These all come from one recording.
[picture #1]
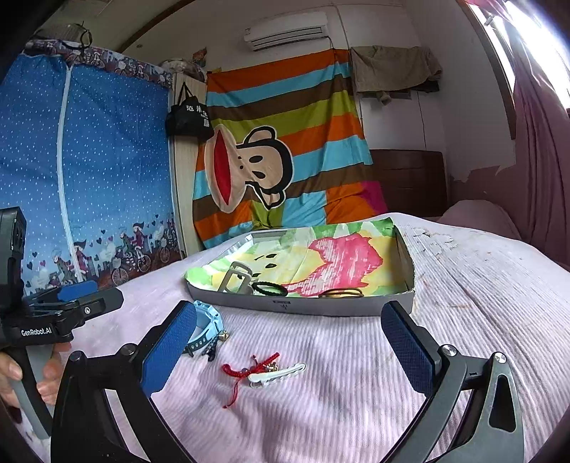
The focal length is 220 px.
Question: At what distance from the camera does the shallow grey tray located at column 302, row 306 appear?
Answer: 26.0 centimetres

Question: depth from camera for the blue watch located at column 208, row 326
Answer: 24.3 centimetres

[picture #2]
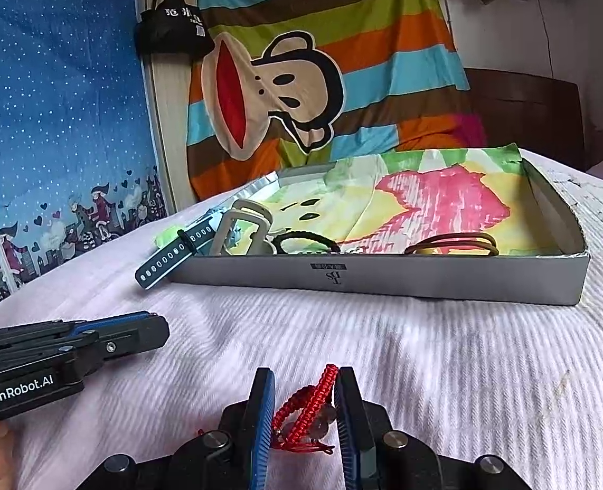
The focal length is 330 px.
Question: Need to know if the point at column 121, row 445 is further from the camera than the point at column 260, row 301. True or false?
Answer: false

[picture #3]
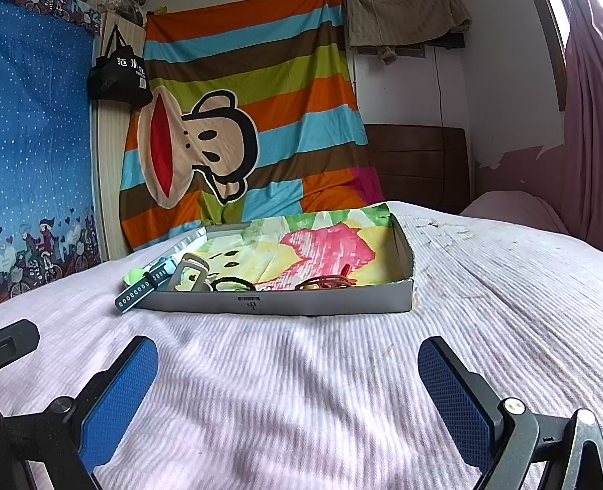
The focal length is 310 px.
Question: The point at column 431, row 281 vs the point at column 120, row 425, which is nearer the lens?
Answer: the point at column 120, row 425

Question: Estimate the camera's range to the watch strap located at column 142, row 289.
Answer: 31.7 centimetres

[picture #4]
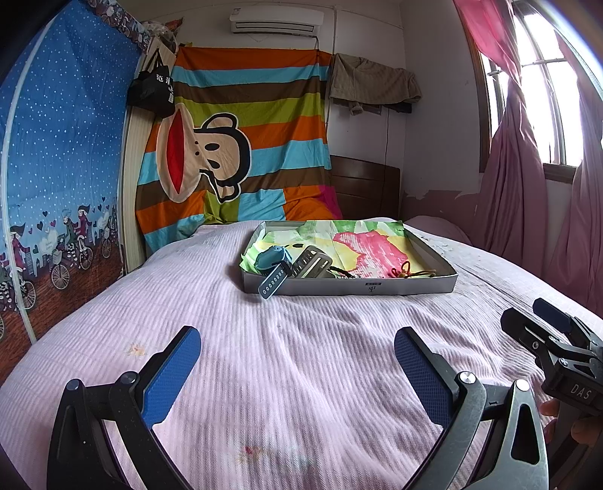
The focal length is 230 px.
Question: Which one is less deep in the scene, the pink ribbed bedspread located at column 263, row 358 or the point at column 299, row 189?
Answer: the pink ribbed bedspread located at column 263, row 358

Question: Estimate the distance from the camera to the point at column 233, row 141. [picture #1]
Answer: 151.0 centimetres

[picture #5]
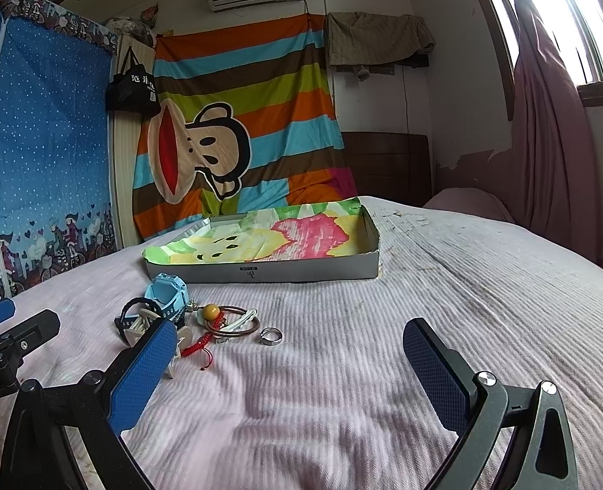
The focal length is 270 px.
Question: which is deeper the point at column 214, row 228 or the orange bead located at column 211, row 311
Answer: the point at column 214, row 228

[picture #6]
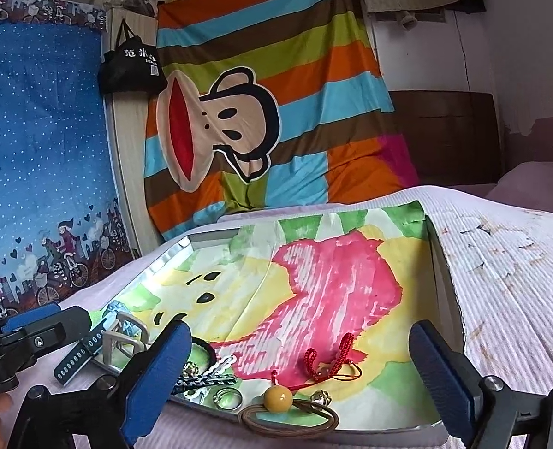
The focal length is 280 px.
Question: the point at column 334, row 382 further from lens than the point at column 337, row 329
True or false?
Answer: false

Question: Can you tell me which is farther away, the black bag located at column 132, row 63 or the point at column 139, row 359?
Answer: the black bag located at column 132, row 63

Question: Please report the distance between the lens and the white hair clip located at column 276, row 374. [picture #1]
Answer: 18.1 centimetres

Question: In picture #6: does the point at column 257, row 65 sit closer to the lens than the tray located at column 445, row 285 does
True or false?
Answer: false

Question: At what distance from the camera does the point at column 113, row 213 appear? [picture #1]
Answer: 79.1 centimetres

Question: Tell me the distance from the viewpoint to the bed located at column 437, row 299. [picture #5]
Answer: 24.2 centimetres

